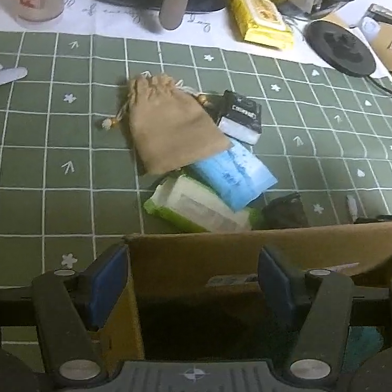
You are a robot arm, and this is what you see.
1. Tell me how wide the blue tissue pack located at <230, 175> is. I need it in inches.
Roughly 2.6 inches.
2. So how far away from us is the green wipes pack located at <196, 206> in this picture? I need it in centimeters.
It's roughly 38.5 centimeters from the lens.
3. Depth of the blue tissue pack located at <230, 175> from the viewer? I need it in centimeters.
The blue tissue pack located at <230, 175> sits about 40.9 centimeters away.
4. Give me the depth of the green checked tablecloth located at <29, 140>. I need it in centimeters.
Estimated at 39.1 centimeters.
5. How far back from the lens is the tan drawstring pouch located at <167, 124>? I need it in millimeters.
The tan drawstring pouch located at <167, 124> sits about 428 millimeters away.
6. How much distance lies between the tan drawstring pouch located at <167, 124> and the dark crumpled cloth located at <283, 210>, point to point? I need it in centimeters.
I get 15.5 centimeters.
